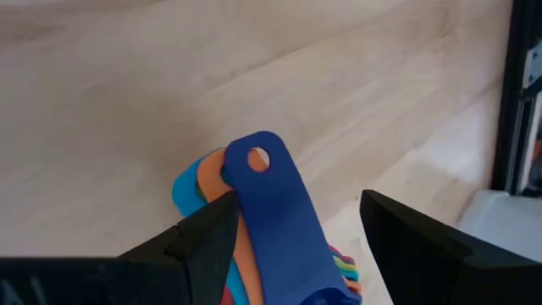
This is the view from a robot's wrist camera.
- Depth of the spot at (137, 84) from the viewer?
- The camera is 127 mm from the spot at (137, 84).
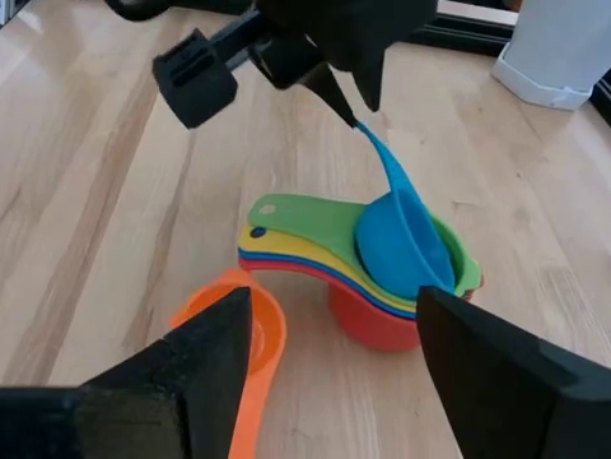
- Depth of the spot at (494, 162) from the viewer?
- The camera is 428 mm from the spot at (494, 162).
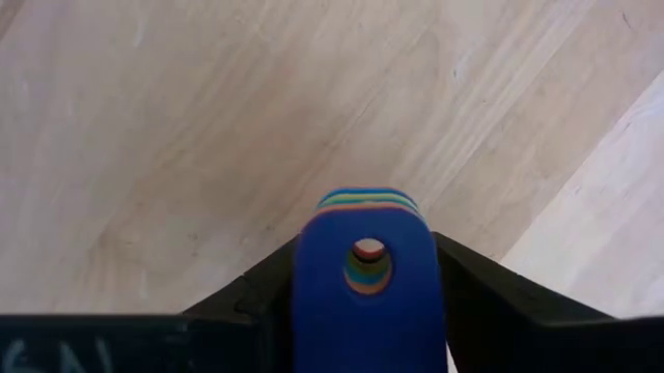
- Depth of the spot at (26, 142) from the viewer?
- The camera is 97 mm from the spot at (26, 142).
